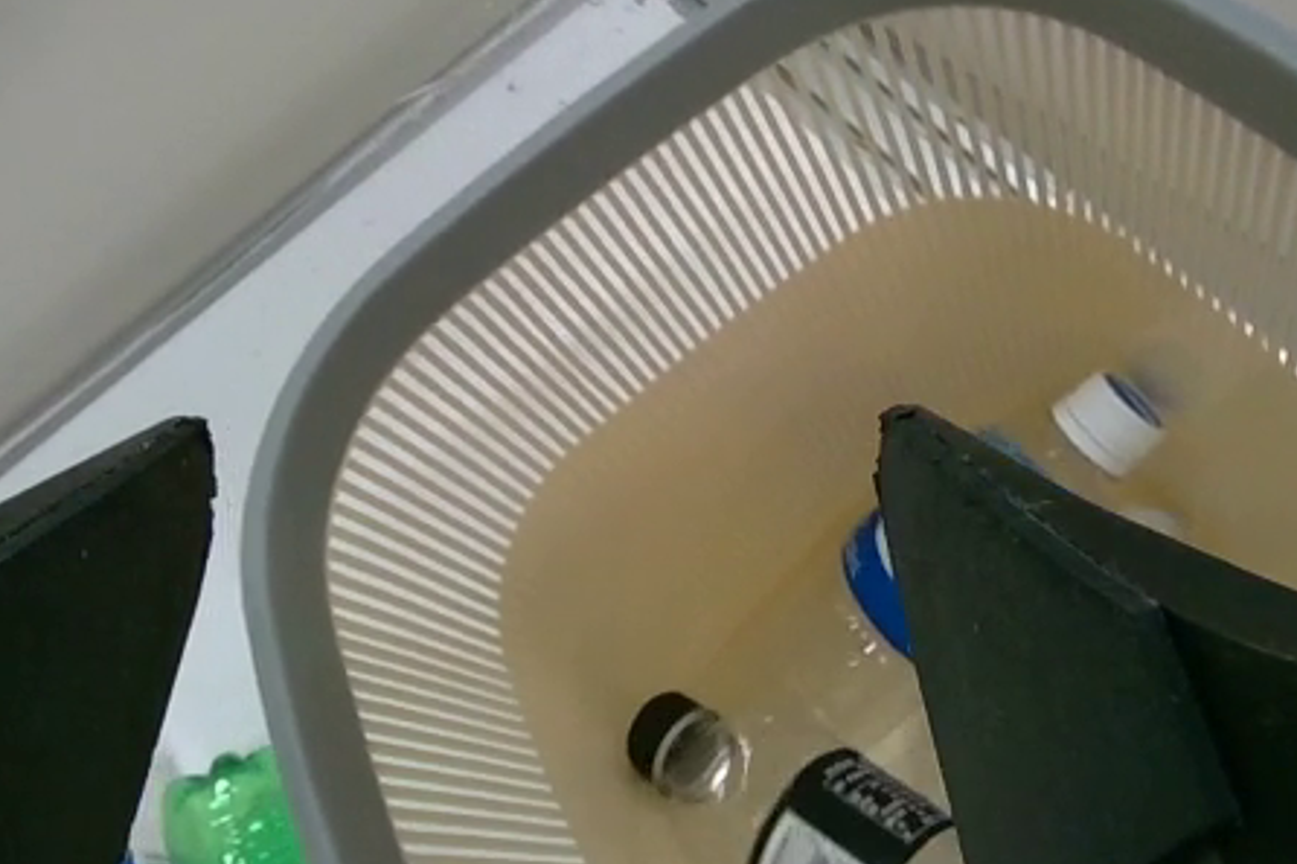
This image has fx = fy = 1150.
Does the white cap at x=1106, y=417 measure less than 10 millimeters from side to side?
Answer:
No
Tell which is farther away: the green bottle at x=234, y=839 or the white cap at x=1106, y=417. Reply in plain English.
Answer:
It would be the green bottle.
If I'm looking through this camera, how far away is the bin at x=964, y=164? Reply in plain English.
Answer:
Looks like 333 millimeters.
